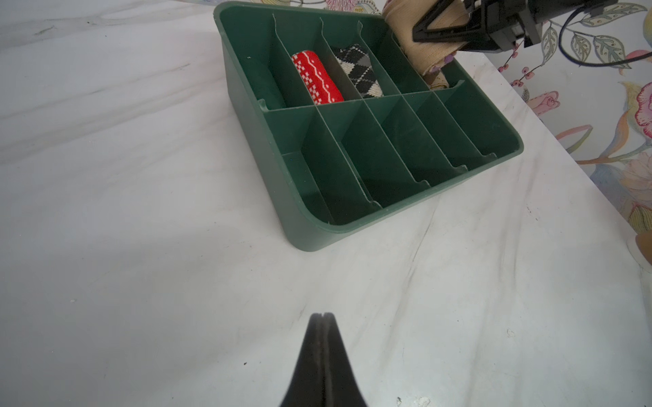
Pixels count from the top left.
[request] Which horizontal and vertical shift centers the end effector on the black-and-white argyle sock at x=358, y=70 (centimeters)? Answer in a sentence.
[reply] In the plane at right angles to the fingers, the tool must move to align with the black-and-white argyle sock at x=358, y=70 by 5 cm right and 9 cm up.
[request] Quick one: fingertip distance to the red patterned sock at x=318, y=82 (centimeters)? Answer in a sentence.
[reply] The Euclidean distance from the gripper fingertips to the red patterned sock at x=318, y=82 is 23 cm.
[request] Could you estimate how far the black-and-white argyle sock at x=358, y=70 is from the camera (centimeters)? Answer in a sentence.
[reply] The range from the camera to the black-and-white argyle sock at x=358, y=70 is 27 cm.
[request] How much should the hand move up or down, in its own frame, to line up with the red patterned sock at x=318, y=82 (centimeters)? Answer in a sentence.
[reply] The gripper's vertical error to the red patterned sock at x=318, y=82, expressed in its own frame, is 8 cm up.
